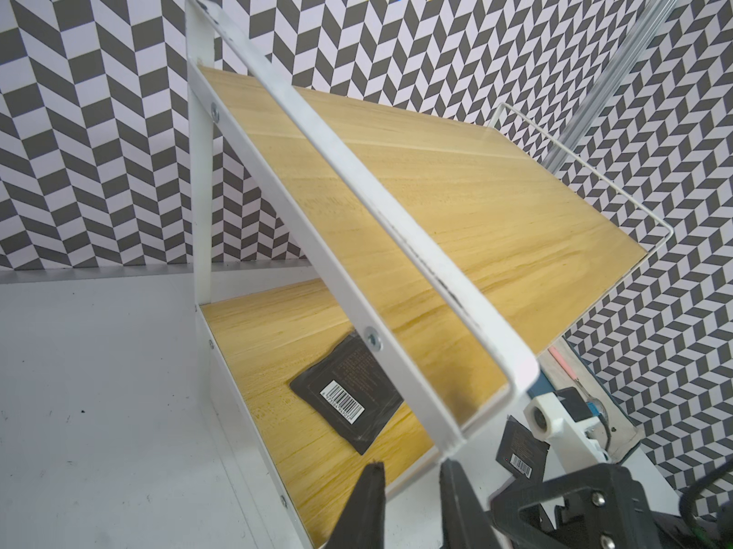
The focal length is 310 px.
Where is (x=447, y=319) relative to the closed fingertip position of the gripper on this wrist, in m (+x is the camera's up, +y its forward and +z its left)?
(0.037, 0.023, -0.024)

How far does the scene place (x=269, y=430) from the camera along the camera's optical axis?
0.234 m

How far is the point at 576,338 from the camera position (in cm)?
72.9

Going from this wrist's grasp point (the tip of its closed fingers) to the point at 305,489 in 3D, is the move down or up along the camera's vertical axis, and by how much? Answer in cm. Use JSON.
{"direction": "down", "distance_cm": 8.7}

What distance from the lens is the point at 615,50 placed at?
0.571m

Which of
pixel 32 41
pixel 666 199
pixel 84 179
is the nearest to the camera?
pixel 32 41

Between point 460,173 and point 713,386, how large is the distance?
71.5 centimetres

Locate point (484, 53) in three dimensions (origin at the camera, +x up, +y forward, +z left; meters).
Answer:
(0.318, 0.470, -0.184)

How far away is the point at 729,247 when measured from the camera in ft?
1.624

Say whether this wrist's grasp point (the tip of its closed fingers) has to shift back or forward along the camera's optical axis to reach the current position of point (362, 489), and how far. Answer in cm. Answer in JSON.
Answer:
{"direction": "back", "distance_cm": 1.9}

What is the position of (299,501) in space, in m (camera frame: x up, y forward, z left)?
(-0.145, 0.207, 0.045)

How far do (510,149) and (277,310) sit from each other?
280 mm

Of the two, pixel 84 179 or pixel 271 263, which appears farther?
pixel 271 263

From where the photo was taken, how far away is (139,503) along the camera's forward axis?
306mm

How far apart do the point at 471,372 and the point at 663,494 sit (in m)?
0.730

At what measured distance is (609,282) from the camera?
0.209 metres

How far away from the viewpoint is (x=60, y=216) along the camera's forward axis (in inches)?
15.62

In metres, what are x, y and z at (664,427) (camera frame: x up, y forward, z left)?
(-0.304, 0.589, -0.629)

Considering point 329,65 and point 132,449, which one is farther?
point 329,65

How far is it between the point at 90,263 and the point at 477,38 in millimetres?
621

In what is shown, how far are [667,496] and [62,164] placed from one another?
39.99 inches

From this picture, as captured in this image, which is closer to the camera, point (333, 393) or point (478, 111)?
point (333, 393)

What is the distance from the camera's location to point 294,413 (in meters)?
0.250

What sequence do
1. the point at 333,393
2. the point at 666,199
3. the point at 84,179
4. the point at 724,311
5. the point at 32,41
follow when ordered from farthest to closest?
1. the point at 666,199
2. the point at 724,311
3. the point at 84,179
4. the point at 32,41
5. the point at 333,393

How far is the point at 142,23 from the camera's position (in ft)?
1.029

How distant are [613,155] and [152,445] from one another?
92.0cm

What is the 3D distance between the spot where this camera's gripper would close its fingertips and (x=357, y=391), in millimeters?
189
